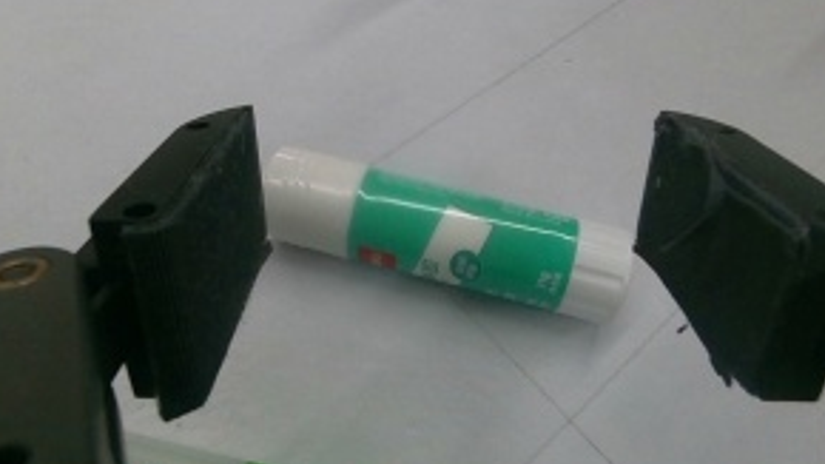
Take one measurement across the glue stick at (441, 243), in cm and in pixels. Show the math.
Actual size ≈ 2.2 cm
Opposite edges: (433, 278), (455, 192)
Size in pixels = √((455 − 433)² + (278 − 192)²) = 89 px
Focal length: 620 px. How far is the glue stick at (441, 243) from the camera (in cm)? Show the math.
Depth = focal length × actual size / size in pixels = 620 × 2.2 / 89 = 15.3 cm
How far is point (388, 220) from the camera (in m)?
0.15
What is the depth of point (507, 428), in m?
0.15
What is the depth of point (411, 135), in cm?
20.0
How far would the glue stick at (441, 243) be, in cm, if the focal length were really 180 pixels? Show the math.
Depth = focal length × actual size / size in pixels = 180 × 2.2 / 89 = 4.4 cm
